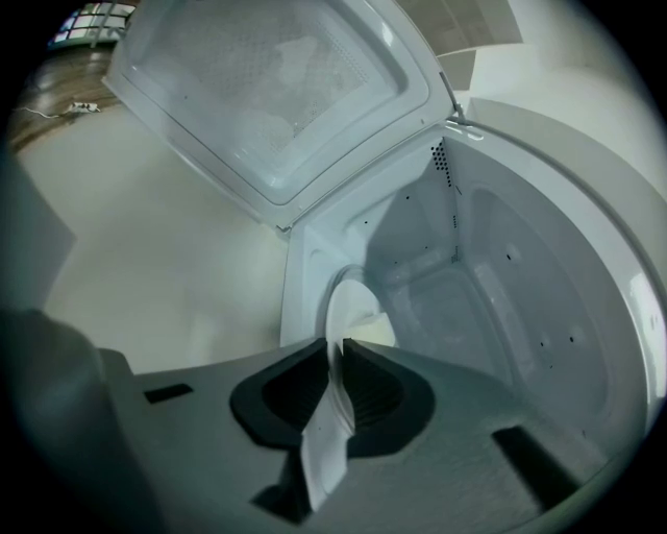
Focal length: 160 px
farther object (the point at (346,256) | the point at (216,142)) - The point at (346,256)
farther object (the point at (263,179) | the point at (200,245)) - The point at (263,179)
camera-to-point at (292,178) distance - 15.2cm
distance between the point at (263,179) and the point at (216,142) - 6.5cm
depth reading for the point at (212,207) - 13.7cm
measured depth of the point at (388,158) - 13.6cm
direct distance the point at (212,207)–the point at (292,178) - 9.2cm
distance between the point at (346,256) and the point at (388,158) - 13.5cm
